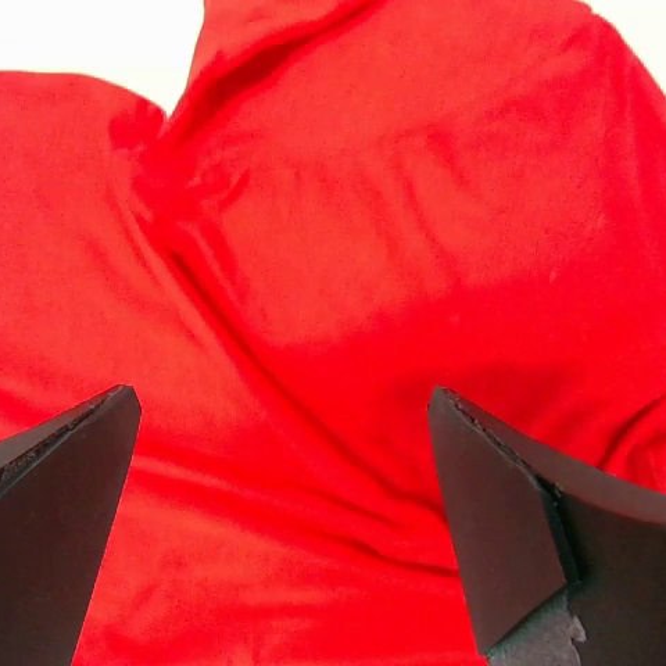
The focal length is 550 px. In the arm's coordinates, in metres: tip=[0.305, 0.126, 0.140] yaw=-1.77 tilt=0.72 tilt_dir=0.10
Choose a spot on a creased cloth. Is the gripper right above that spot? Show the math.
Creased cloth: at (347, 250)
Going straight down, the gripper lands at: (359, 324)
Error right in the image ~ -0.006 m
Error up in the image ~ 0.036 m
Image right, in the arm's axes = (cos(yaw), sin(yaw)) = (cos(-1.77), sin(-1.77)) = (-0.198, -0.980)
Image up, in the arm's axes = (-sin(yaw), cos(yaw)) = (0.980, -0.198)
Move = error right * image right + error up * image up = -0.006 * (-0.198, -0.980) + 0.036 * (0.980, -0.198) = (0.036, -0.001) m
Goal = tip + move = (0.305, 0.126) + (0.036, -0.001) = (0.341, 0.125) m
Length of the move = sqrt(0.036**2 + (-0.001)**2) = 0.036 m
Lined up (within 0.02 m)? 0.036 >= 0.02, so no
